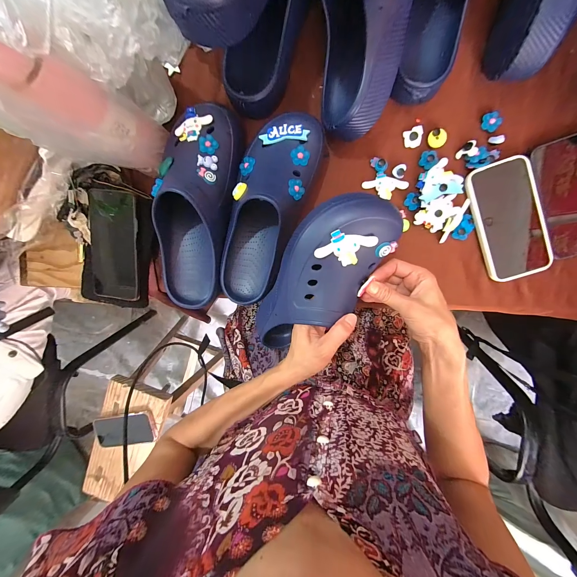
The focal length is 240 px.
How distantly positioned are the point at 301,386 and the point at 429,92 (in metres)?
0.424

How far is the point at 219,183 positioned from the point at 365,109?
0.664 ft

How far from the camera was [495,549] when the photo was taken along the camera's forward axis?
0.860 ft

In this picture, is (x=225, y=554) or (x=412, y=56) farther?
(x=412, y=56)

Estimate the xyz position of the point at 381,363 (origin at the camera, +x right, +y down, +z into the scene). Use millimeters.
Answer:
(175, 140, 454)

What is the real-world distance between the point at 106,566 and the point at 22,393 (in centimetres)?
83.3

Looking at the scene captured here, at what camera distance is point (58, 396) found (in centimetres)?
76.0

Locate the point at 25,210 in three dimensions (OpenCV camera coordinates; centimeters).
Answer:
(-39.4, -11.6, 36.4)

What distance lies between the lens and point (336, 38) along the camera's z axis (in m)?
0.330

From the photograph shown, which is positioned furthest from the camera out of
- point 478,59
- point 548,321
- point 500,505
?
point 500,505

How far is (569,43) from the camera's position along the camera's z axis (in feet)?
1.069

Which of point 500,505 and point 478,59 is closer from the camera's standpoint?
point 478,59

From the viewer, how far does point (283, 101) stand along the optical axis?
0.371 meters

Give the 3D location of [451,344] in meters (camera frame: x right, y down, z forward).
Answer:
(0.187, 0.064, 0.279)

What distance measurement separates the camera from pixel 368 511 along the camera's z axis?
0.656 feet

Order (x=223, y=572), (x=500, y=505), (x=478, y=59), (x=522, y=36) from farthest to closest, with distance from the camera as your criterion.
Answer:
1. (x=500, y=505)
2. (x=478, y=59)
3. (x=522, y=36)
4. (x=223, y=572)

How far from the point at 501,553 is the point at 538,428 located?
1.823 ft

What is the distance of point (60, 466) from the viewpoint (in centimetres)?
118.4

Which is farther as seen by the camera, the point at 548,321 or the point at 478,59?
the point at 548,321

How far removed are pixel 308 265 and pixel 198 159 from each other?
0.675 ft

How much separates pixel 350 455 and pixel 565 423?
666mm

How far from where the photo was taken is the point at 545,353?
1.993 feet

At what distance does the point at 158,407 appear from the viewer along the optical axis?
619mm
